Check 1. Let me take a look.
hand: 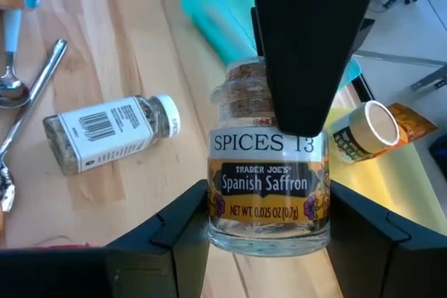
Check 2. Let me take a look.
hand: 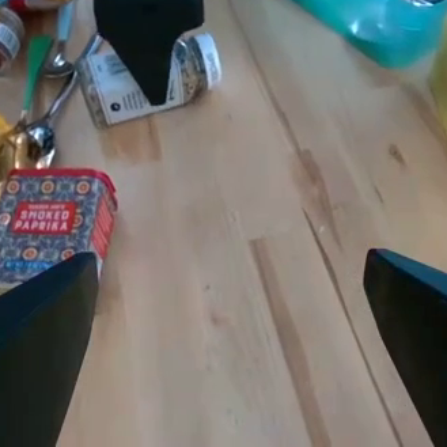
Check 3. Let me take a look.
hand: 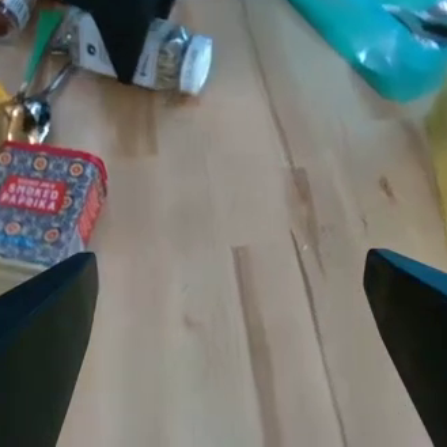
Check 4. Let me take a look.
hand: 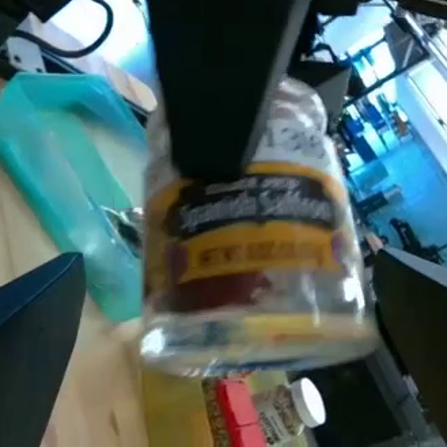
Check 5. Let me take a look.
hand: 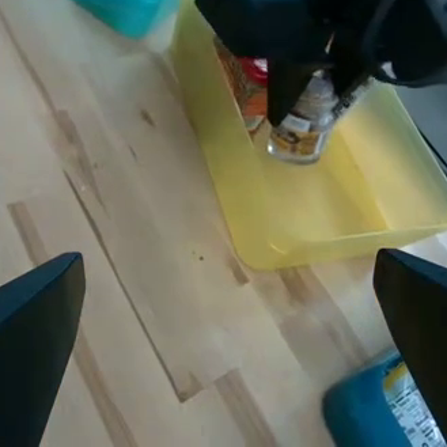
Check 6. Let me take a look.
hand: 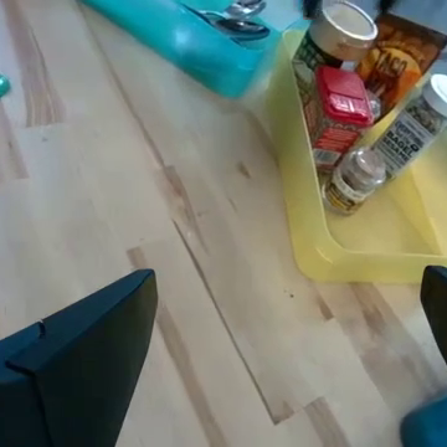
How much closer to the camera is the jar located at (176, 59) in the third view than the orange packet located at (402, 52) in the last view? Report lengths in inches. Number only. 2.9
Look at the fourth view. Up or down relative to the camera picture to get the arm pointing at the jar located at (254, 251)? up
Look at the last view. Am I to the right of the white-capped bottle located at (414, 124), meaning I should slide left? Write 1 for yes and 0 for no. 0
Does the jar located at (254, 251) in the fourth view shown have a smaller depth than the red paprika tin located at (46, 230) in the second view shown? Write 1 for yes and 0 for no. 1
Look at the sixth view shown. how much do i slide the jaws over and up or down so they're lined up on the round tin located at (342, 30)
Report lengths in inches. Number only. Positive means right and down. 2.2, -3.4
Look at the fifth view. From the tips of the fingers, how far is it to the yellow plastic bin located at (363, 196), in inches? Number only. 13.4
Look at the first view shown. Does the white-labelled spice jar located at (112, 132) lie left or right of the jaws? left
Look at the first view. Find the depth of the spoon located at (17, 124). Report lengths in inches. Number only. 9.5
